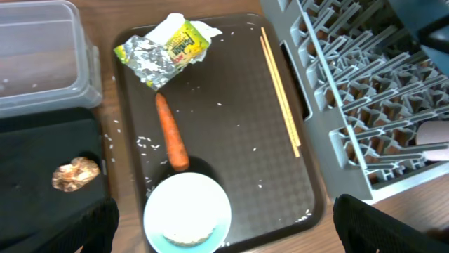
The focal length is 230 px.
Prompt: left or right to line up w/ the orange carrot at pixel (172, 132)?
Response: left

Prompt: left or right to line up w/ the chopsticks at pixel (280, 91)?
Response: right

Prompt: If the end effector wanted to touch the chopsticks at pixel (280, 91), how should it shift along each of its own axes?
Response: right 10.2 centimeters / down 5.7 centimeters / forward 34.1 centimeters

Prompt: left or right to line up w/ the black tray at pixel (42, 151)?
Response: left

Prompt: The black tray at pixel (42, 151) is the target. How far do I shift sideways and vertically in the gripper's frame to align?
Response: left 28.4 centimeters / down 11.5 centimeters

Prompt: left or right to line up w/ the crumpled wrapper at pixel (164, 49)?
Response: left

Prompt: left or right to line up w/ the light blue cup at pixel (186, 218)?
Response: left

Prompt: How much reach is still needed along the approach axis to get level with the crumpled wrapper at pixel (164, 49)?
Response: 34.1 centimeters

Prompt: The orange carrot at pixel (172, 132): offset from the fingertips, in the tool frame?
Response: left 8.6 centimeters / down 9.6 centimeters / forward 25.1 centimeters

